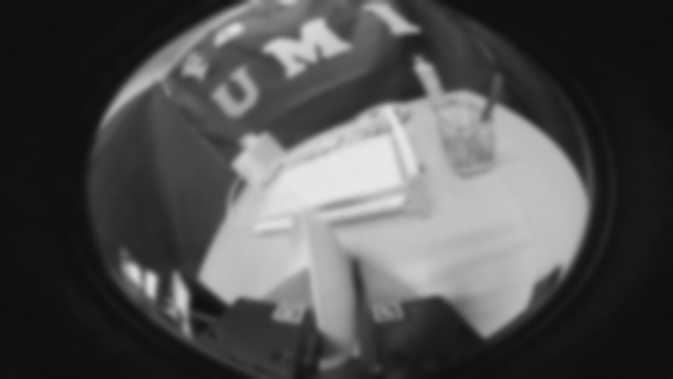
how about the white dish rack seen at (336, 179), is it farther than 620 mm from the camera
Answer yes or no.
No.
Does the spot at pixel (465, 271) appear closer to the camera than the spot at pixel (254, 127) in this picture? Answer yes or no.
Yes.
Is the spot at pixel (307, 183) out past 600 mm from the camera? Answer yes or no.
No.
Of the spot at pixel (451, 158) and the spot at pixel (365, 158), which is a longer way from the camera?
The spot at pixel (365, 158).
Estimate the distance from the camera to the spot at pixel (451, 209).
Approx. 211 mm.
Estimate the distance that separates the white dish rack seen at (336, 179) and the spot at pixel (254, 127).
Approx. 751 mm.
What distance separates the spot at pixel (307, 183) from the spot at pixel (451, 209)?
Approx. 346 mm.
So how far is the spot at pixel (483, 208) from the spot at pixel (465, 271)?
Approx. 111 mm.
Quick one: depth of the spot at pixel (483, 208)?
Approx. 179 mm.
